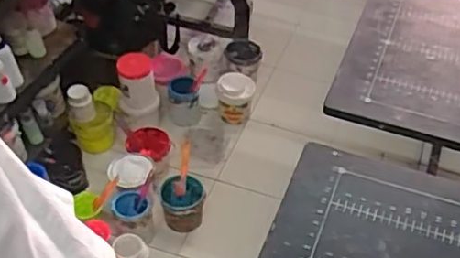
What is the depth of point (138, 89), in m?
1.777
